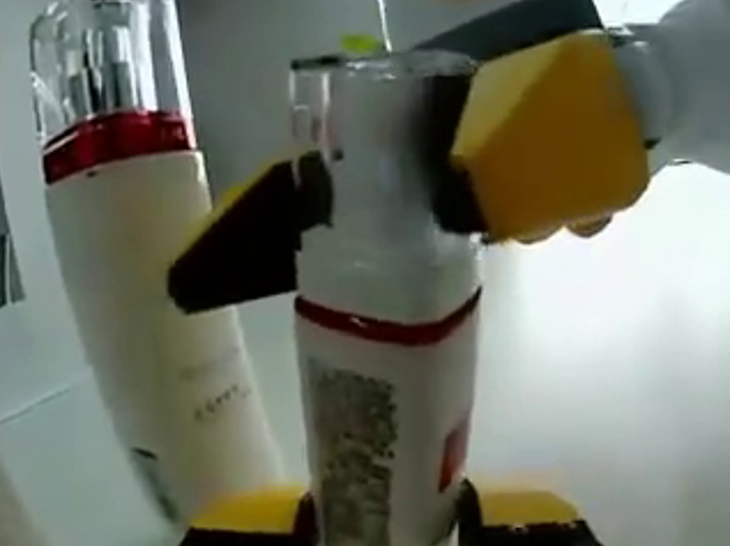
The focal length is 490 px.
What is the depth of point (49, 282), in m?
2.18
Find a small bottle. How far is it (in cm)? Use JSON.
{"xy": [388, 282], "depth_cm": 7.1}
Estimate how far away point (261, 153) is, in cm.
275.2
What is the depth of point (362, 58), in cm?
6.7
